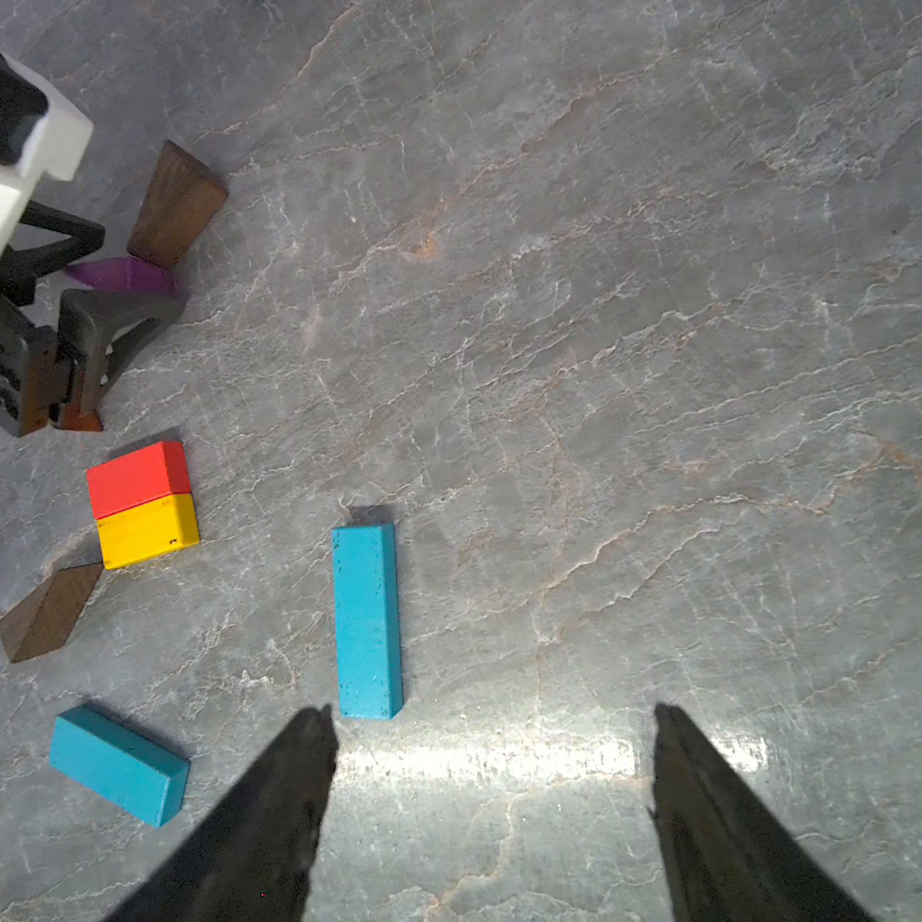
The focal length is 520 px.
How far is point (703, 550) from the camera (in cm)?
23.8
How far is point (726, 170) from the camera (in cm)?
24.2
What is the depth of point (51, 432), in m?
0.340
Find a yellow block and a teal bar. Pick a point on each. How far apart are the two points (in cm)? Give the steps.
Yellow block: pixel (154, 529), depth ~ 29.8 cm
Teal bar: pixel (124, 766), depth ~ 29.9 cm
Difference across the image ~ 12.9 cm
Depth difference = 29.9 - 29.8 = 0.1 cm
Distance = sqrt(difference across the image**2 + depth difference**2) = sqrt(12.9**2 + 0.1**2) = 12.9 cm
